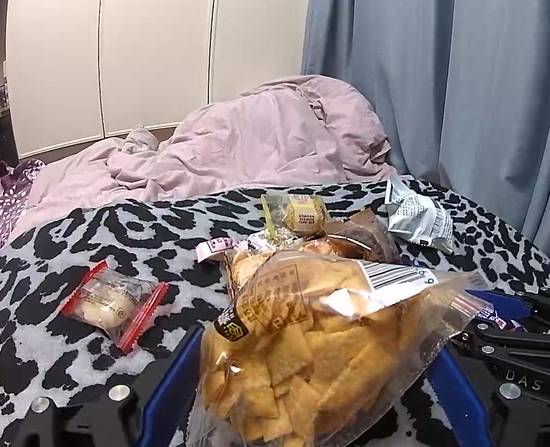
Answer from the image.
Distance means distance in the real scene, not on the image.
Length of the straight line joining the spot at pixel x=239, y=440 and the spot at pixel x=404, y=233?

About 0.253 m.

Length of the straight line joining the spot at pixel x=434, y=175 and the spot at pixel x=260, y=174?

About 0.456 m.

Length of the straight line joining the spot at pixel x=521, y=75 and the spot at pixel x=209, y=231?

About 0.540 m.

Camera-to-spot at pixel x=209, y=231 range?

It's about 0.295 m away.

Say the depth of the spot at pixel x=424, y=327.

Somewhere near 0.091 m.

Which sits closer to the camera, the spot at pixel x=260, y=174 or the spot at pixel x=521, y=75, in this frame?

It looks like the spot at pixel x=521, y=75 is nearer.

